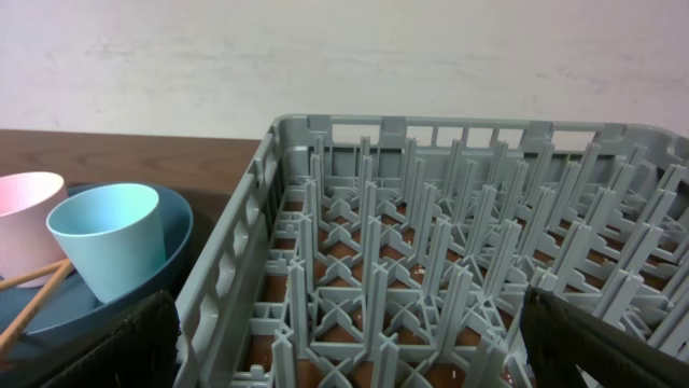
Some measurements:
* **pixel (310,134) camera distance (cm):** 44.1
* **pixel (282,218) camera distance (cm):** 39.2
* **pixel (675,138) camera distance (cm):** 40.8
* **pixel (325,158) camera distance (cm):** 45.5
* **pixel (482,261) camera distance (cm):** 33.8
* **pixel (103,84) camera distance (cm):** 59.2
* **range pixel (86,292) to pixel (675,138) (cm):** 64.4
